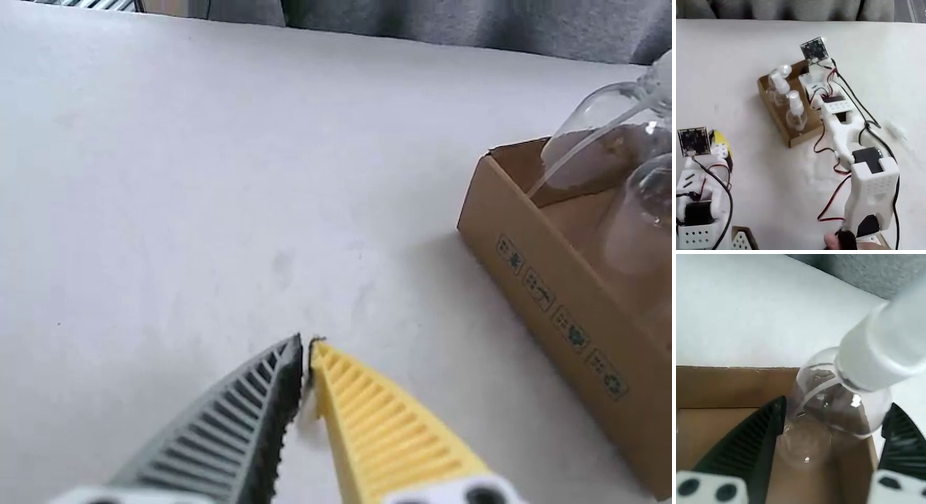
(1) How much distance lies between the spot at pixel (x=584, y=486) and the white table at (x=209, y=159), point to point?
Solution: 9.9 inches
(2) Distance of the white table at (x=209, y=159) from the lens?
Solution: 11.4 inches
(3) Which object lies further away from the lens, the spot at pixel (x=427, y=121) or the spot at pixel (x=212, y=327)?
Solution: the spot at pixel (x=427, y=121)
